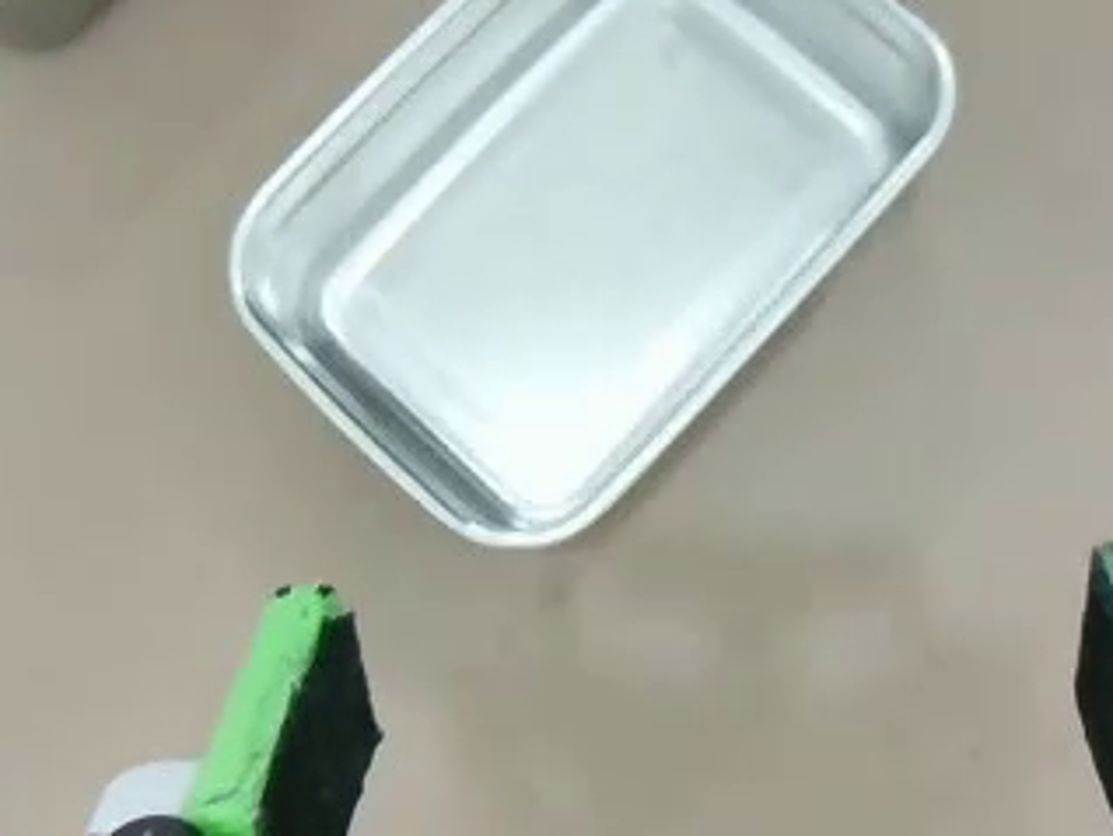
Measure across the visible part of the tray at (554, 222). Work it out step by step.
Physical span: about 13.1 cm
Edge pixels: (423, 30), (757, 344)
Span in pixels = sqrt((757 - 423)^2 + (344 - 30)^2) = 458 px
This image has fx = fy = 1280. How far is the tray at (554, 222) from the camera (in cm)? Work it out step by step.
Depth = focal length * physical span / span in pixels = 1280 * 13.1 / 458 = 36.6 cm
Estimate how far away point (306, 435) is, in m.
0.372
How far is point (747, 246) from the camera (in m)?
0.384
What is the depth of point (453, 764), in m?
0.350
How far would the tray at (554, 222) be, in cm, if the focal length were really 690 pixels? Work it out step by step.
Depth = focal length * physical span / span in pixels = 690 * 13.1 / 458 = 19.7 cm
